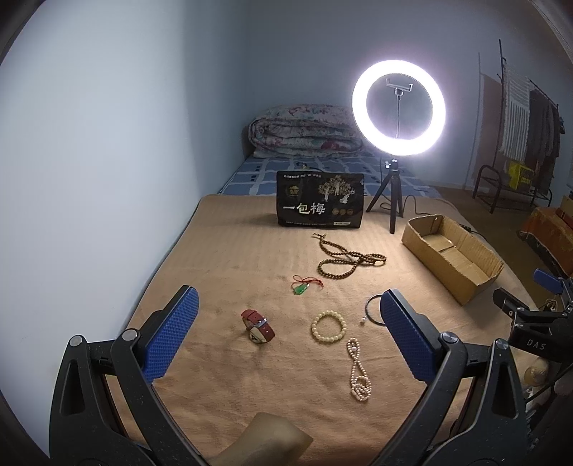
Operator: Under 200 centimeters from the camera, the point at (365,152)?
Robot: Yes.
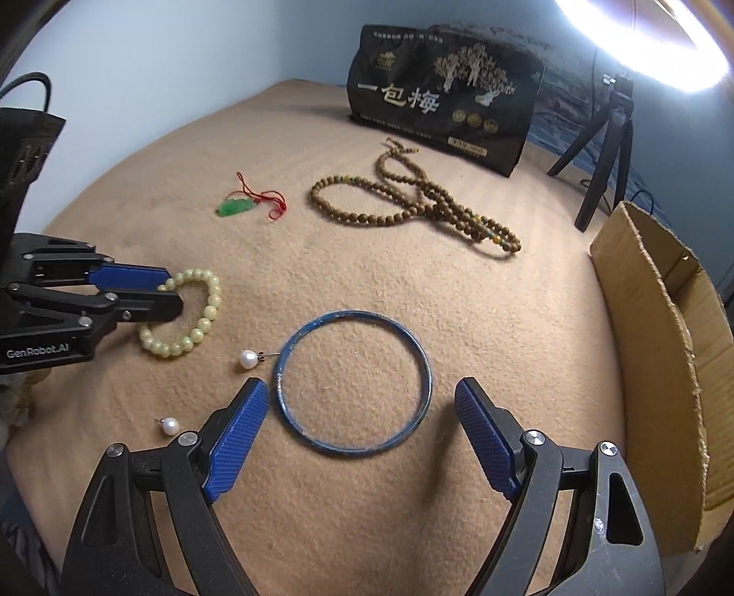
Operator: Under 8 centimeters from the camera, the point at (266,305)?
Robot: No.
